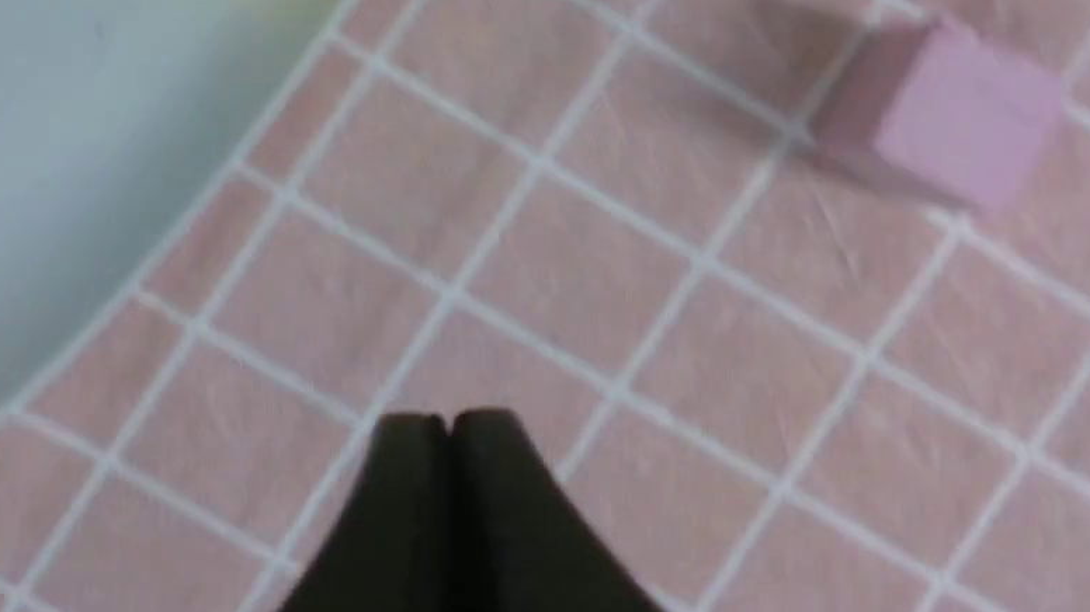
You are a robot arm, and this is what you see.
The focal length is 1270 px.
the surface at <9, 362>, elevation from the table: 15 millimetres
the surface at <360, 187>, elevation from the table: 0 millimetres
